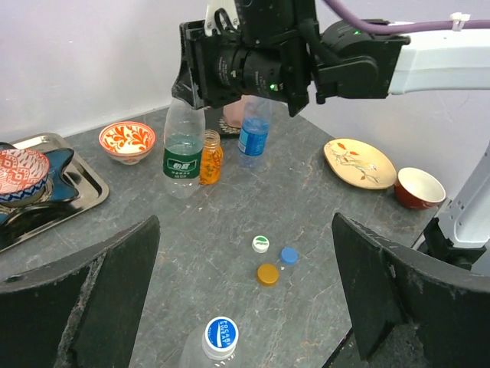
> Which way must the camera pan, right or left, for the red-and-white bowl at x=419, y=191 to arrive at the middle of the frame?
right
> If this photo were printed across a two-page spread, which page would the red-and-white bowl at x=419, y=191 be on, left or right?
right
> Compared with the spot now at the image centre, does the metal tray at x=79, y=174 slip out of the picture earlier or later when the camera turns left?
later
